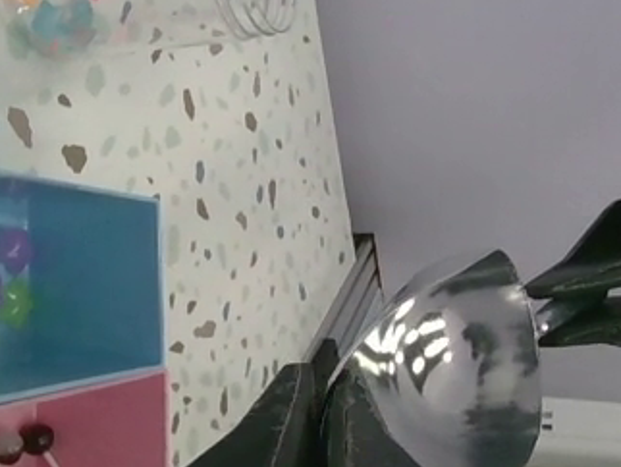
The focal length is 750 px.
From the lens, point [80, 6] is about 0.35 metres away.
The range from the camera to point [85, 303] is 0.34 metres.
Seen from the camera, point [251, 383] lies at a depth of 0.59 metres.
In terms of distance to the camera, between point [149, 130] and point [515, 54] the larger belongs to point [515, 54].
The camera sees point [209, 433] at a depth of 0.52 metres.
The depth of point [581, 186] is 0.80 metres.
